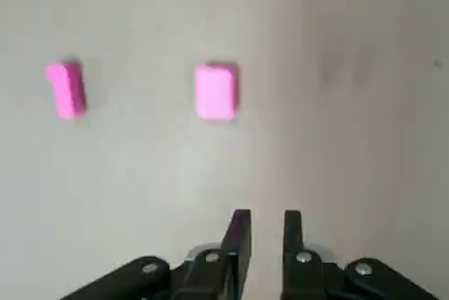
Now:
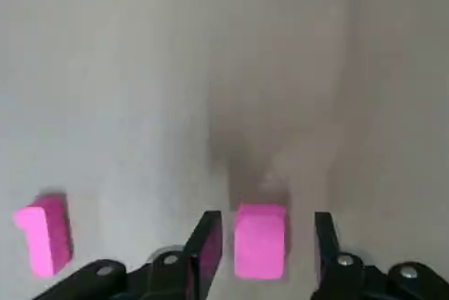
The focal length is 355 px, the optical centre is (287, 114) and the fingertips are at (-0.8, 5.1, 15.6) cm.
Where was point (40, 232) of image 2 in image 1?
[63, 85]
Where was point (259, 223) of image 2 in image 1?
[212, 80]
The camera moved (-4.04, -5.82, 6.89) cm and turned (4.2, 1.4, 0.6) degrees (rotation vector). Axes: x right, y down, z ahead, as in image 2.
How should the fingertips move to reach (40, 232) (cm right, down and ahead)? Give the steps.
Same point in image 1: (63, 85)
Lens distortion: small
With the camera's turn undone = (63, 85) rotated by (-4.2, -1.4, -0.6) degrees = (51, 113)
Disparity in y = 113 - 232 = -119 px
Pixels from centre = 113 - 114 = -1 px
Depth = (focal length * move down - pixels from centre * move ahead) / disparity = (355 * (-5.82) - (-1) * 6.89) / (-119) = (-2066.1 - (-6.89)) / (-119) = -2059.21 / (-119) = 17.3 cm
Right of the camera ≈ -12.2 cm
Down from the camera ≈ 5.9 cm
Offset = (right, down, depth) - fingertips = (-12.2, 5.9, 17.3) - (-0.8, 5.1, 15.6) = (-11.4, 0.8, 1.7) cm
Between the fingers? no
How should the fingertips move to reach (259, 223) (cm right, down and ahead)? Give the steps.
Same point in image 1: (212, 80)
Lens distortion: small
With the camera's turn undone = (212, 80) rotated by (-4.2, -1.4, -0.6) degrees = (203, 107)
Disparity in y = 107 - 223 = -116 px
Pixels from centre = 107 - 114 = -7 px
Depth = (focal length * move down - pixels from centre * move ahead) / disparity = (355 * (-5.82) - (-7) * 6.89) / (-116) = (-2066.1 - (-48.23)) / (-116) = -2017.87 / (-116) = 17.4 cm
Right of the camera = (x - centre x) * depth / focal length = (259 - 287) * 17.4 / 355 = -1.4 cm
Down from the camera = (y - centre y) * depth / focal length = (223 - 114) * 17.4 / 355 = 5.3 cm
Offset = (right, down, depth) - fingertips = (-1.4, 5.3, 17.4) - (-0.8, 5.1, 15.6) = (-0.6, 0.2, 1.8) cm
Between the fingers? no
